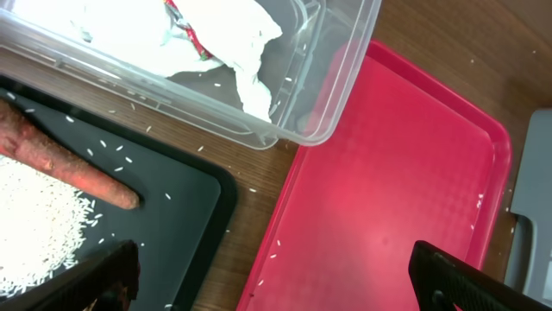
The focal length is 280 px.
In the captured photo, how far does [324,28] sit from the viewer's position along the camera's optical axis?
30.0 centimetres

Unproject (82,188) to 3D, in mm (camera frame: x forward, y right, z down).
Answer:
(220, -154, 25)

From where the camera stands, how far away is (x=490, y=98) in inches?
15.49

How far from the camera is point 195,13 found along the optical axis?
235mm

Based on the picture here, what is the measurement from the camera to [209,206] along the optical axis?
268 millimetres

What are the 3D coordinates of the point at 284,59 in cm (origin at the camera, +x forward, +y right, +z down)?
(28.8, 0.8, -10.0)

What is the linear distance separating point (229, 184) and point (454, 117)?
30.5cm

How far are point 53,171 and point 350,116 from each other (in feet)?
0.920

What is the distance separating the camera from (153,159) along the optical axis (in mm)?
253

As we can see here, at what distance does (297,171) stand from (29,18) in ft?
0.865

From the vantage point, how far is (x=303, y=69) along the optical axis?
29.4 cm

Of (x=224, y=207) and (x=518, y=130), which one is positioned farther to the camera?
(x=518, y=130)

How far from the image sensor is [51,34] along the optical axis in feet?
0.490

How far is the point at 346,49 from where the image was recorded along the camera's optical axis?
208mm

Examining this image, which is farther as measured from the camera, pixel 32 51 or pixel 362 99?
pixel 362 99

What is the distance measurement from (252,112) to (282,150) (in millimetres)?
53

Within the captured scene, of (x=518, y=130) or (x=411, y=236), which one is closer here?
(x=411, y=236)

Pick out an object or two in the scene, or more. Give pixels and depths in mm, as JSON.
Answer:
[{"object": "orange carrot", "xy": [69, 164], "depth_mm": 213}]
